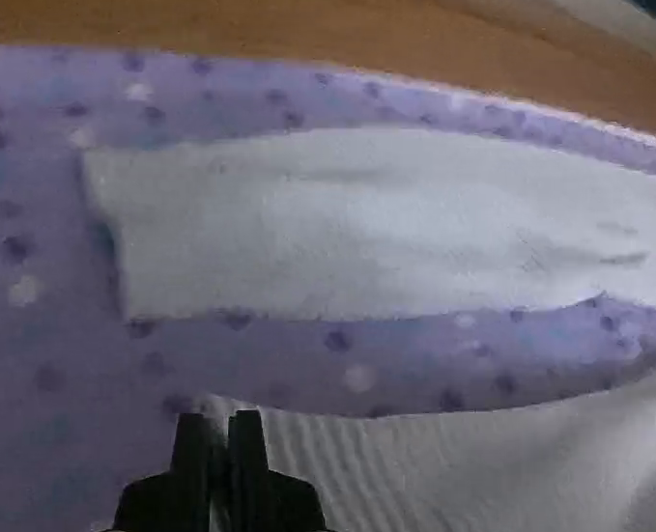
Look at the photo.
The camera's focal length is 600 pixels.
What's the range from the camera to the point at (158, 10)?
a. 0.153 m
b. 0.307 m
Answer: b. 0.307 m
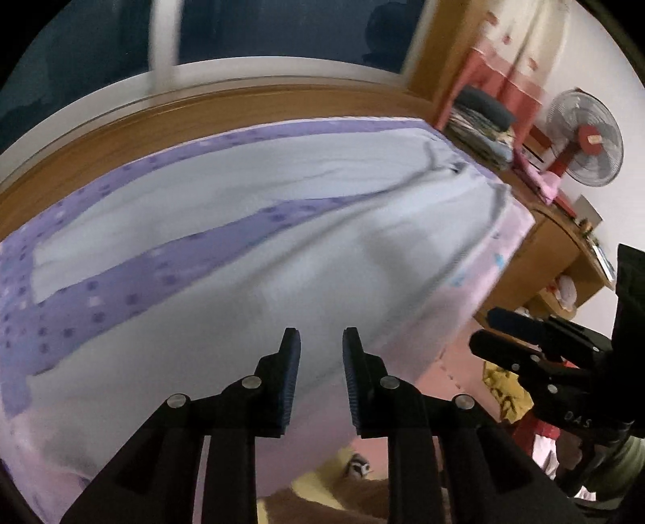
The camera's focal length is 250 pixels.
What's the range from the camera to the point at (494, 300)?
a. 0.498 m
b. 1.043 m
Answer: b. 1.043 m
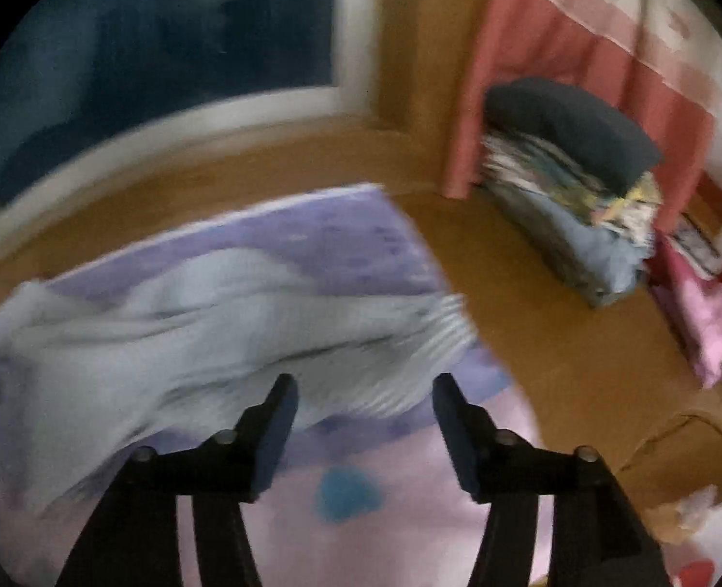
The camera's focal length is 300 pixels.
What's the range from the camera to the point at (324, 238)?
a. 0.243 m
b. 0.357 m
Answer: a. 0.243 m
